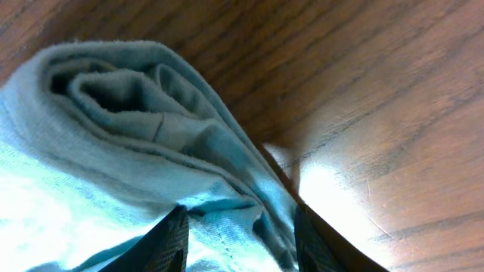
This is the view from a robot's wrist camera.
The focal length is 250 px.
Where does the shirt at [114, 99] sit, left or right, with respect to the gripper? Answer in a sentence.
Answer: Relative to the gripper, the shirt at [114, 99] is on the left.
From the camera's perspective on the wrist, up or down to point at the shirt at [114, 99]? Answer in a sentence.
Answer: Judging by the wrist camera, the tool tip reaches alignment with the shirt at [114, 99] by moving up.
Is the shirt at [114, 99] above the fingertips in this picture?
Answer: Yes.
